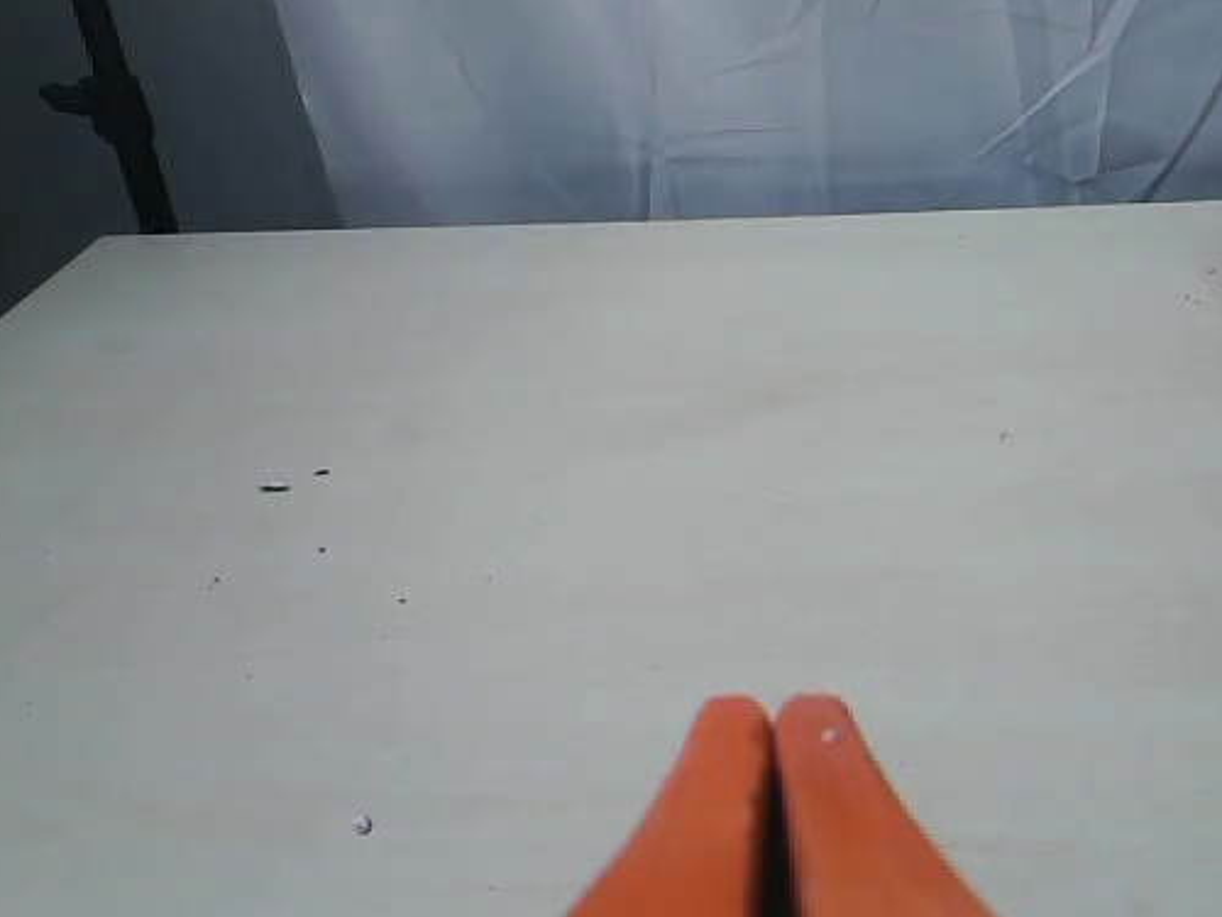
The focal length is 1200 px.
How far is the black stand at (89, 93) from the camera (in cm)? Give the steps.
True span ≈ 5.0 cm
Edges: (52, 107), (135, 78)
Apparent span = √((135 - 52)² + (107 - 78)²) = 88 px
Distance = focal length × true span / apparent span = 1200 × 5.0 / 88 = 68.2 cm
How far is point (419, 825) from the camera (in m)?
0.326
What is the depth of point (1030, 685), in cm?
35.9
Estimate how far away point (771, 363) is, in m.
0.532
